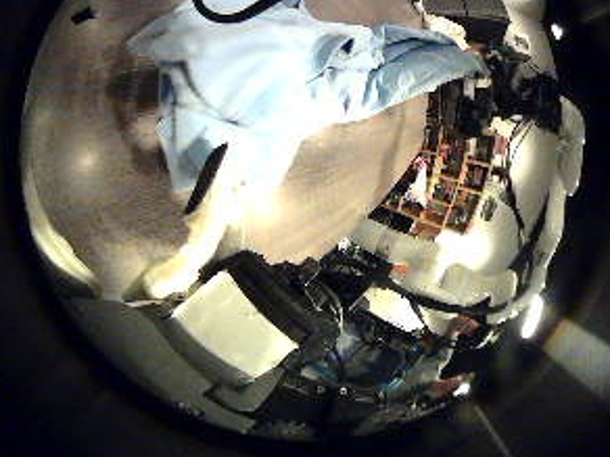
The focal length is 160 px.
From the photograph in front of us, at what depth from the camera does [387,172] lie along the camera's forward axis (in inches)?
14.53

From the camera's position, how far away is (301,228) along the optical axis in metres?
0.235

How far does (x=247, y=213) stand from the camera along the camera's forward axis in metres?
0.162

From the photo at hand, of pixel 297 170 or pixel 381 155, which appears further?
pixel 381 155

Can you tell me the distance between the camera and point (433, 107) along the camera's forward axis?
1.255 metres

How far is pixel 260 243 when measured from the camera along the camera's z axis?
0.197m

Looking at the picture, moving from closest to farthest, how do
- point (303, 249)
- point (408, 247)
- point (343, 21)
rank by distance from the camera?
1. point (343, 21)
2. point (303, 249)
3. point (408, 247)

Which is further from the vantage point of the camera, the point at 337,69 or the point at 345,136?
the point at 345,136

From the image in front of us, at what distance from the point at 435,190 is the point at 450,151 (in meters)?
0.614

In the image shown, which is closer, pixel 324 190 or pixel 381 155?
pixel 324 190

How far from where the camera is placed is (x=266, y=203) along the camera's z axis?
0.170 metres

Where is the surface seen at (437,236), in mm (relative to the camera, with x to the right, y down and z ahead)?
(2065, 357, 2173)

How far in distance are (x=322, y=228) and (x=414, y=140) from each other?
1.802 feet

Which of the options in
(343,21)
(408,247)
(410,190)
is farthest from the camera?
(410,190)

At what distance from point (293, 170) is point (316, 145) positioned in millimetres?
43

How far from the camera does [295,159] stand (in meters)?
0.162

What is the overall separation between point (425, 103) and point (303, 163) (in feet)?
2.504

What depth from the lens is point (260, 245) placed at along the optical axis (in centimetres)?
19.9

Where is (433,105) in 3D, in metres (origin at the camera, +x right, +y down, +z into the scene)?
(1.753, -1.372, 1.238)

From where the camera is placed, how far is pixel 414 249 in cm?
39.6

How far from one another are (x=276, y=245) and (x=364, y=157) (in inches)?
8.24

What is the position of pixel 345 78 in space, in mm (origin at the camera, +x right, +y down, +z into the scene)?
(47, -155, 112)

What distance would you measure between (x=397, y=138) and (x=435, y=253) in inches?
12.86
